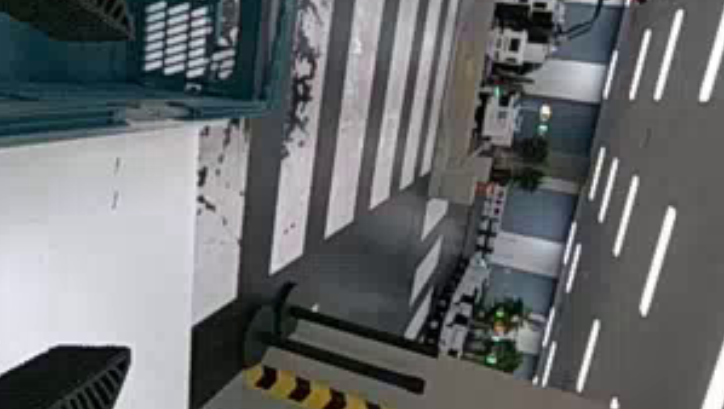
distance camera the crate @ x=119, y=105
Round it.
0.3m

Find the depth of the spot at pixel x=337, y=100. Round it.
3.1m

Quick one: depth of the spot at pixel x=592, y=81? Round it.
12.4m

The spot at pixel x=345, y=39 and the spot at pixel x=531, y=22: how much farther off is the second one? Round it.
5.8m

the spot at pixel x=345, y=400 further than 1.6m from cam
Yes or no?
Yes

